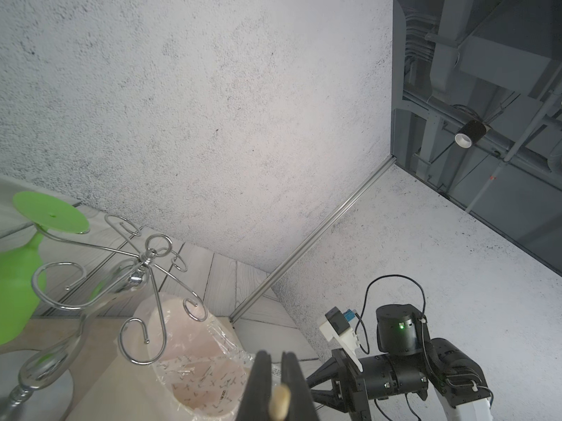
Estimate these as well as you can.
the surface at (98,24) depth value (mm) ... 276
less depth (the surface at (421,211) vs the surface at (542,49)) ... surface at (421,211)
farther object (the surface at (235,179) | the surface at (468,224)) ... surface at (468,224)
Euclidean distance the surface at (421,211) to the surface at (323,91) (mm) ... 578
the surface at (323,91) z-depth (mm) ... 552
